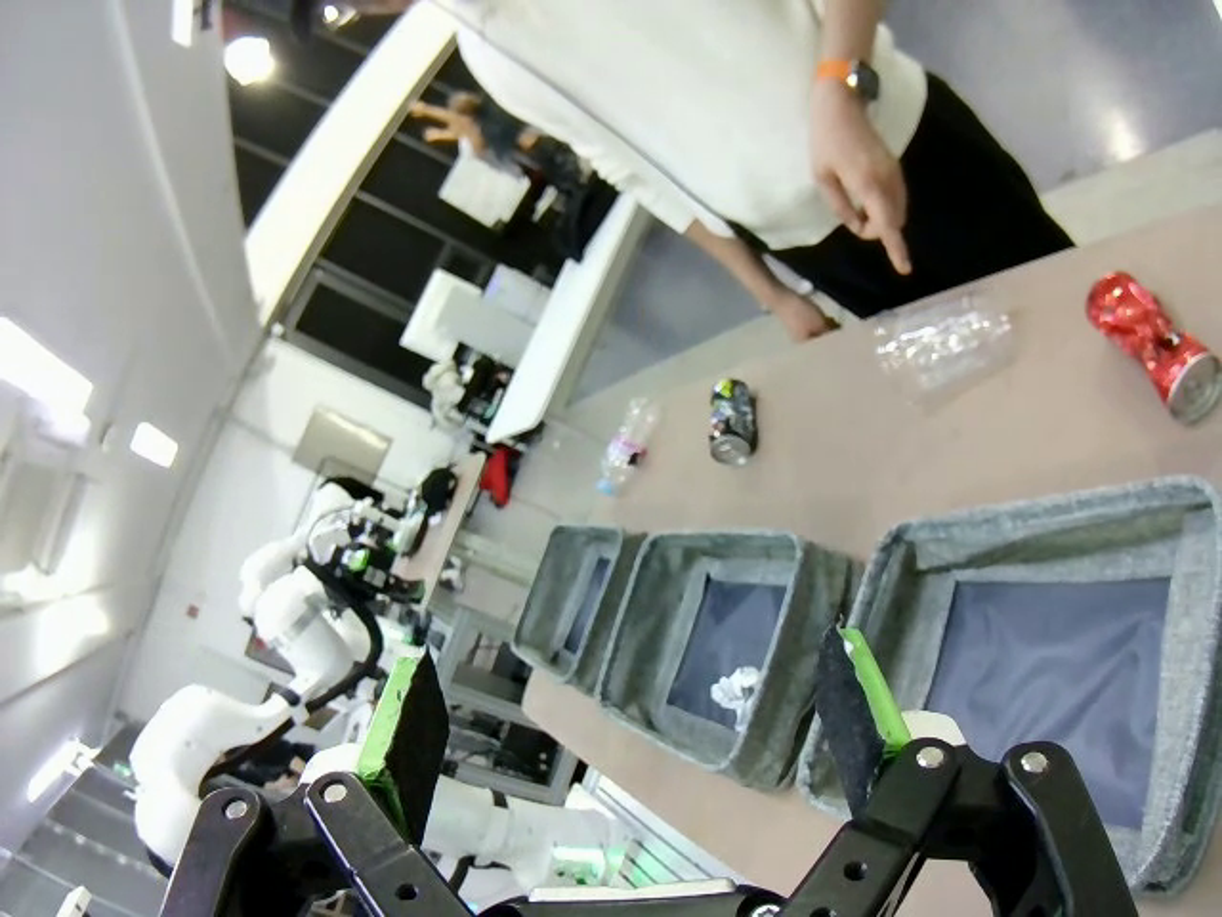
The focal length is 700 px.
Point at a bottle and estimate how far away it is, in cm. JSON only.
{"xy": [625, 449], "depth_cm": 115.4}
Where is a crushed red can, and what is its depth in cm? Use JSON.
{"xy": [1180, 367], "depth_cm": 32.6}
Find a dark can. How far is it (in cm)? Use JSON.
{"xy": [732, 419], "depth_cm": 87.1}
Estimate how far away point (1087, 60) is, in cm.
143.7
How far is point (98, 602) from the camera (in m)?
3.666
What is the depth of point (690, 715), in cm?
73.3
